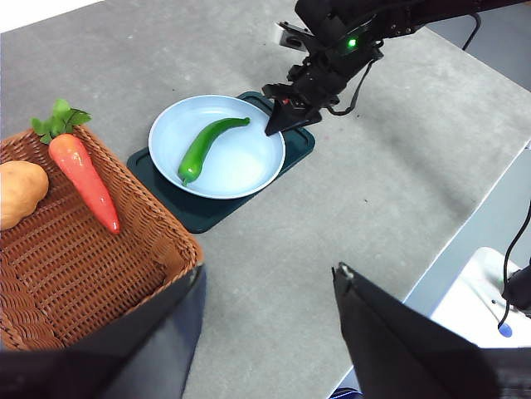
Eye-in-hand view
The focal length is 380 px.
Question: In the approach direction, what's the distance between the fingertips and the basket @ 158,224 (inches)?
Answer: Roughly 11.4 in.

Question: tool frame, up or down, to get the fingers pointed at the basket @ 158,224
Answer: Down.

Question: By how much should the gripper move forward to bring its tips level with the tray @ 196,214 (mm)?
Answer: Roughly 359 mm.

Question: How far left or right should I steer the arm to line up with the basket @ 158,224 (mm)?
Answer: 133 mm to the left.

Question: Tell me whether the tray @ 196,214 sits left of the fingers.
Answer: Yes.

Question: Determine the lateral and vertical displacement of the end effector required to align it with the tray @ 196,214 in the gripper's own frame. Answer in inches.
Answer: 4.1 in to the left and 5.0 in down.

